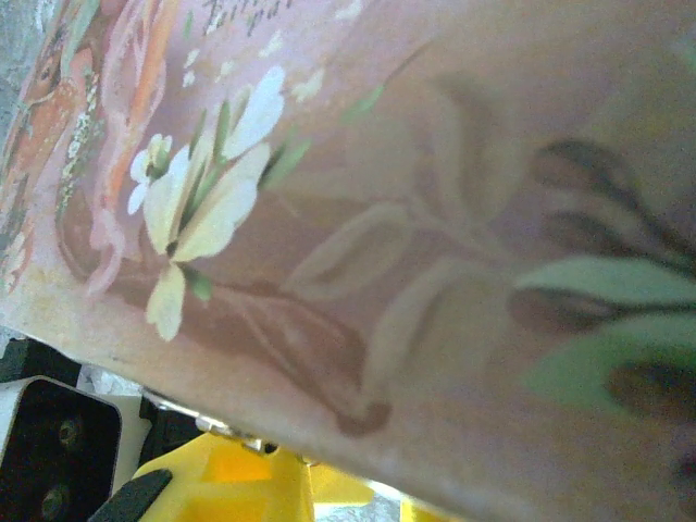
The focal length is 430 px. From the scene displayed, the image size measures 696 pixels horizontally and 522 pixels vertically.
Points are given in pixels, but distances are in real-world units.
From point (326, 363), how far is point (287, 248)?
0.02m

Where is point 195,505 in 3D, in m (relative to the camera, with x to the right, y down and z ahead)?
(-0.023, 0.036, 0.062)

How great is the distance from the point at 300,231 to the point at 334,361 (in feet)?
0.08

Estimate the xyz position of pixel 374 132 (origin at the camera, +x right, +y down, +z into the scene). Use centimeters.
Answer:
(0.5, -2.3, 7.6)

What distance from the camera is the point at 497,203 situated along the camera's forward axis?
0.06 metres

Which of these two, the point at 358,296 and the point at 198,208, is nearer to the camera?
the point at 358,296

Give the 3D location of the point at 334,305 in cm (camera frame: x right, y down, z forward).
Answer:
(-0.2, 0.7, 7.0)

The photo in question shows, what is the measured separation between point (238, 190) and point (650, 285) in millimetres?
73

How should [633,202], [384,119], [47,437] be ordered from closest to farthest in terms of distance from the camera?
[633,202] → [384,119] → [47,437]

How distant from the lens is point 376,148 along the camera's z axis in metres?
0.07

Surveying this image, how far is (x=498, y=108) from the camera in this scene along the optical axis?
6.6 centimetres

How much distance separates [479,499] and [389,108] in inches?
2.46

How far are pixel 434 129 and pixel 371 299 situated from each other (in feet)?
0.10

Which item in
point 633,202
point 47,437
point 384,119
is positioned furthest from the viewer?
point 47,437

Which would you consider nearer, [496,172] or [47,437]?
[496,172]

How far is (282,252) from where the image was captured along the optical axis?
7.8 cm

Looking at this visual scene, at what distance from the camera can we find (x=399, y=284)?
6.6 cm

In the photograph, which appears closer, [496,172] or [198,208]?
[496,172]

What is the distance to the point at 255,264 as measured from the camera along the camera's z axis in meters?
0.08

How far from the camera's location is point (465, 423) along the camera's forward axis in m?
0.06

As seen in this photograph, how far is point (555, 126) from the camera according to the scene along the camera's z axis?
0.200 feet

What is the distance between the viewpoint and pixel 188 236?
9.4cm

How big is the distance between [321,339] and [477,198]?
1.31 inches
